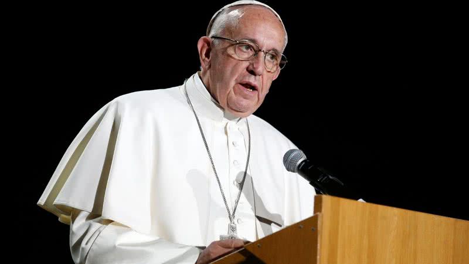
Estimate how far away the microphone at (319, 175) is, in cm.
1240.1
